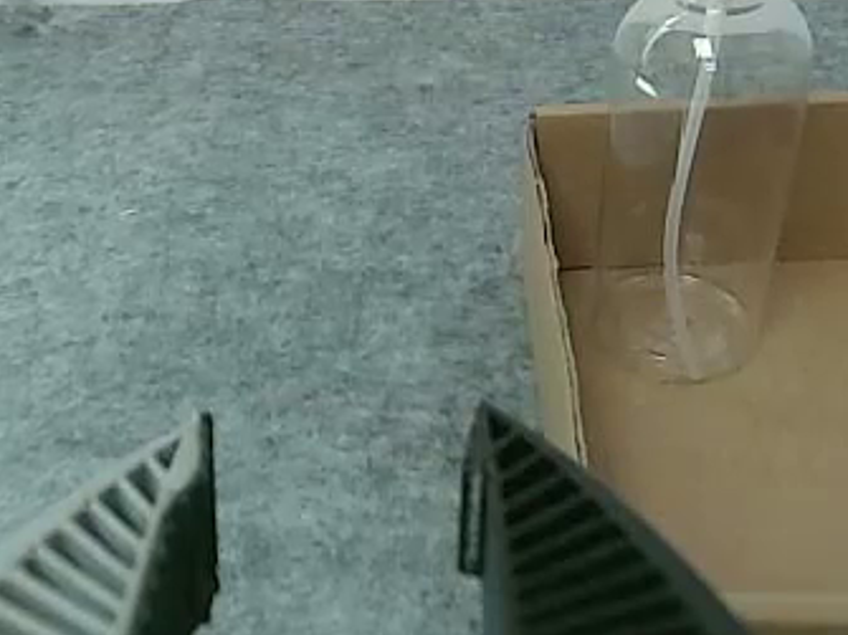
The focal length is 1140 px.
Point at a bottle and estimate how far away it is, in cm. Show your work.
Position in the image: (710, 49)
Opposite edges: (613, 44), (810, 58)
Size in the image = sqrt((810 - 613)^2 + (58 - 44)^2) = 197 px
Actual size: about 4.7 cm
Depth = focal length * actual size / size in the image = 1140 * 4.7 / 197 = 27.2 cm
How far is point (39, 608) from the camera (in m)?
0.097
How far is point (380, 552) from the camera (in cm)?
27.9
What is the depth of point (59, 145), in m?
0.468
